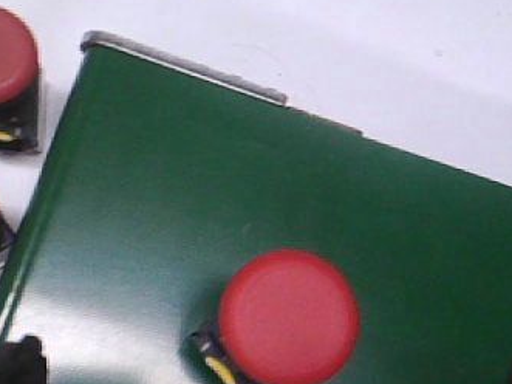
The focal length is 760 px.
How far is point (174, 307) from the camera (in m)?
0.27
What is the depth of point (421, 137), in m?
0.38
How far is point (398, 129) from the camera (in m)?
0.38
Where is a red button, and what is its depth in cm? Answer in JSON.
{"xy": [290, 305], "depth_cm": 20.6}
